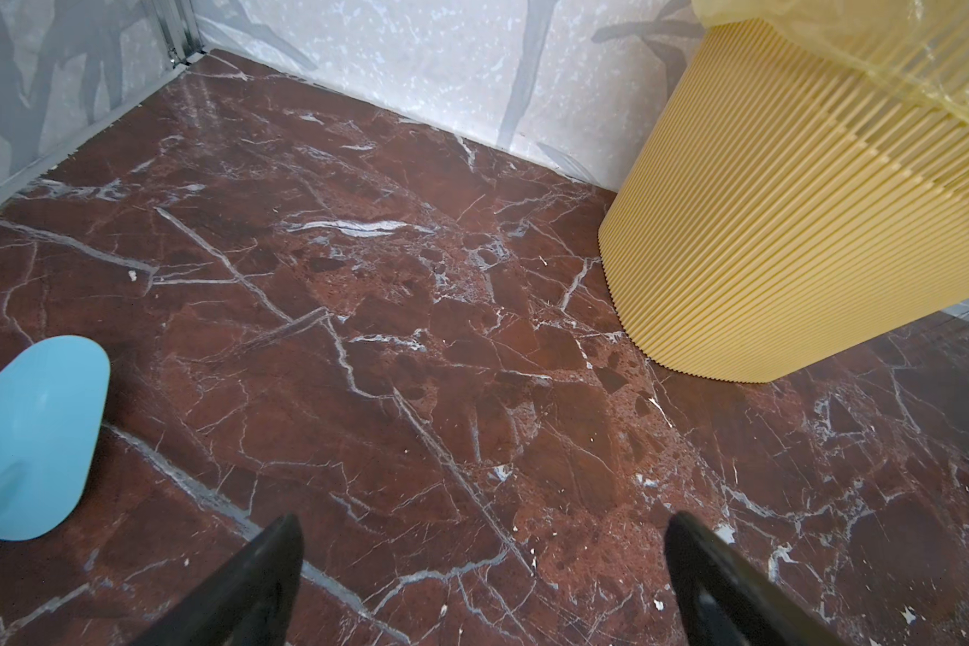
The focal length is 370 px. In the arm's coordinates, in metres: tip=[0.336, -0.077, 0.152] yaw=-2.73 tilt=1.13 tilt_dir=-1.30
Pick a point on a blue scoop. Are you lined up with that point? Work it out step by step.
Blue scoop: at (47, 408)
Where the gripper would land if it went straight down: (407, 583)
Gap right in the image ≈ -0.192 m
Gap up in the image ≈ 0.067 m
Image right, in the arm's axes = (cos(yaw), sin(yaw)) = (cos(-2.73), sin(-2.73)) = (-0.916, -0.400)
Image up, in the arm's axes = (-sin(yaw), cos(yaw)) = (0.400, -0.916)
Move = gap right × image right + gap up × image up = -0.192 × (-0.916, -0.400) + 0.067 × (0.400, -0.916) = (0.203, 0.015) m
New position = tip + move = (0.336, -0.077) + (0.203, 0.015) = (0.539, -0.062) m
Length of the move = √(0.203² + 0.015²) = 0.204 m
Lined up (within 0.02 m)? 0.204 ≥ 0.02, so no
